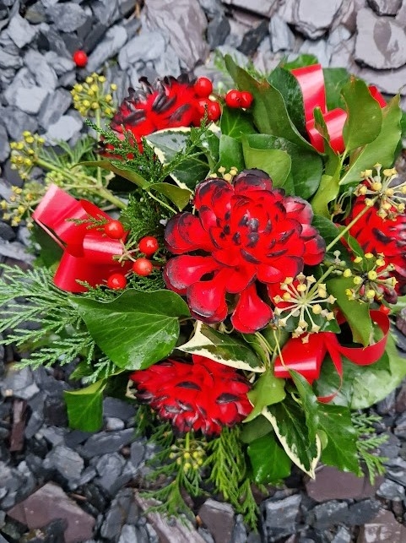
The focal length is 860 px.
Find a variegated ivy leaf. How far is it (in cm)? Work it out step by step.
Position in the image: (222, 349)
Edge pixels: (192, 337), (264, 366)
Size in the image = sqrt((264 - 192)^2 + (366 - 337)^2) = 78 px
True size: about 4.9 cm
Distance from the camera = focal length * true size / size in the image = 860 * 4.9 / 78 = 54.0 cm
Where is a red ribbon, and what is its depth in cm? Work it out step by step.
Position in the image: (332, 346)
Edge pixels: (274, 368), (387, 337)
Size in the image = sqrt((387 - 274)^2 + (368 - 337)^2) = 117 px
True size: about 7.5 cm
Distance from the camera = focal length * true size / size in the image = 860 * 7.5 / 117 = 55.1 cm
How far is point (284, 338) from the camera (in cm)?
56.5
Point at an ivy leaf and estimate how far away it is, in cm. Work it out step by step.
Position in the image: (134, 325)
Edge pixels: (86, 325), (178, 326)
Size in the image = sqrt((178 - 86)^2 + (326 - 325)^2) = 92 px
True size: about 5.6 cm
Distance from the camera = focal length * true size / size in the image = 860 * 5.6 / 92 = 52.3 cm
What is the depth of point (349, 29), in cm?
75.1
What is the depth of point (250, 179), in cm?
49.4
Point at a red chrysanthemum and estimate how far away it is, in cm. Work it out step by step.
Position in the image: (240, 247)
Edge pixels: (187, 298), (297, 197)
Size in the image = sqrt((297 - 187)^2 + (298 - 197)^2) = 149 px
True size: about 8.6 cm
Distance from the camera = focal length * true size / size in the image = 860 * 8.6 / 149 = 49.6 cm
